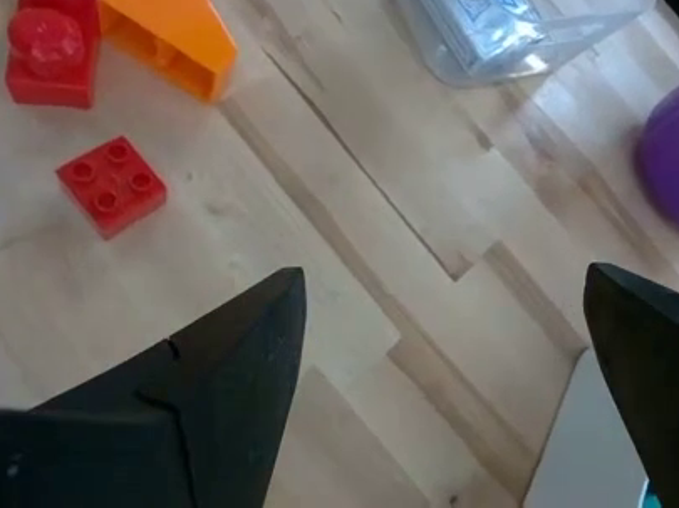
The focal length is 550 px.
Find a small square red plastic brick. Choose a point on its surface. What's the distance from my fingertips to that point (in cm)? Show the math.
Where the fingertips would meet: at (459, 296), depth ≈ 10.9 cm
Small square red plastic brick: at (113, 183), depth ≈ 23.1 cm
Ahead = object depth - fingertip depth = 23.1 - 10.9 = 12.2 cm
Right of the fingertips ≈ -13.5 cm
Down from the fingertips ≈ -2.7 cm
Distance = √(ahead² + right² + down²) = √(12.2² + (-13.5)² + (-2.7)²) = 18.4 cm
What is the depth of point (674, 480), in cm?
7.9
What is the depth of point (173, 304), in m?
0.243
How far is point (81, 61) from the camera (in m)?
0.239
